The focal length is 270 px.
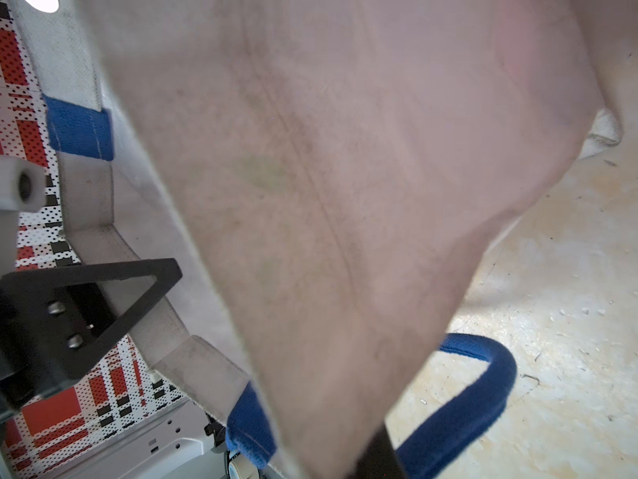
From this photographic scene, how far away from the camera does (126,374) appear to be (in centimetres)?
64.6

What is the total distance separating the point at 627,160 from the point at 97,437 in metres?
0.947

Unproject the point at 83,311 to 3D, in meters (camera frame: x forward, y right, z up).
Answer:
(0.190, -0.153, -0.044)

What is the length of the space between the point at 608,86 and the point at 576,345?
165 mm

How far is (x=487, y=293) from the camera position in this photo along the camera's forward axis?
8.72 inches

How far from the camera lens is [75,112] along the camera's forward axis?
0.194 metres

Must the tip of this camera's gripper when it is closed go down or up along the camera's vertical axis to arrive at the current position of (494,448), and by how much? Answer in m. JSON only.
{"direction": "down", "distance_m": 0.132}

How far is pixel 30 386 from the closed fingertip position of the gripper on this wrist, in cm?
18.8

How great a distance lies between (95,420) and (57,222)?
1.331 feet

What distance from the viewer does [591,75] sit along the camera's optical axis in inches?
6.00

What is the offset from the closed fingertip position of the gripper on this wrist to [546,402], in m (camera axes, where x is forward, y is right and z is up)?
(0.106, 0.175, -0.072)

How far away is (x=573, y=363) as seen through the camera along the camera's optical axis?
0.185 metres

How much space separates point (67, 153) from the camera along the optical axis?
208 mm

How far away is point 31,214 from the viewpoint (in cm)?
49.7

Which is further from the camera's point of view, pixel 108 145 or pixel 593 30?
pixel 108 145

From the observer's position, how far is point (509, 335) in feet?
0.702

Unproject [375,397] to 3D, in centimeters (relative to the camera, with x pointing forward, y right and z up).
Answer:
(7.0, 1.5, -3.9)

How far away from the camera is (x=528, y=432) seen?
8.46 inches

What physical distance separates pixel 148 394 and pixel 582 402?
32.44 inches

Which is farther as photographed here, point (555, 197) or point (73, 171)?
point (73, 171)

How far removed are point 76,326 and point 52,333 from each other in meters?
0.011

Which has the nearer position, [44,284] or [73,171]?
[44,284]

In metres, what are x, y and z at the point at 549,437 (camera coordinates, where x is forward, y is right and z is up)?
(0.204, 0.188, -0.150)

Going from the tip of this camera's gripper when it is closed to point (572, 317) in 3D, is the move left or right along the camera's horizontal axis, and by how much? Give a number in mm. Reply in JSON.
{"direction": "right", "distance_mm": 177}

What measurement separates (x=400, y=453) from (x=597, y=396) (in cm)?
21.6
